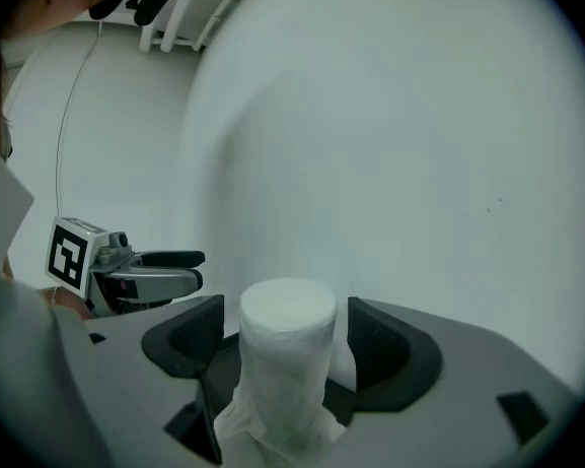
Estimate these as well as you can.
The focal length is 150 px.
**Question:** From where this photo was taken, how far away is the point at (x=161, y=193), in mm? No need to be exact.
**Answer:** 733

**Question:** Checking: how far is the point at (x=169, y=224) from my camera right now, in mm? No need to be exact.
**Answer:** 790

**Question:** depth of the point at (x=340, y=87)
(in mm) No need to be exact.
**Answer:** 104

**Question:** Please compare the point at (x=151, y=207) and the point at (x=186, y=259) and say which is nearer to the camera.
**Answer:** point at (x=186, y=259)

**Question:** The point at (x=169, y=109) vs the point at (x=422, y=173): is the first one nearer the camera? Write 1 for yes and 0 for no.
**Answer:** 0

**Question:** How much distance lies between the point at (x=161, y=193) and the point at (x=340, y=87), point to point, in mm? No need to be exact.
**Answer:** 1057

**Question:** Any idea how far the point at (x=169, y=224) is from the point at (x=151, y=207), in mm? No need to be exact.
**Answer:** 155

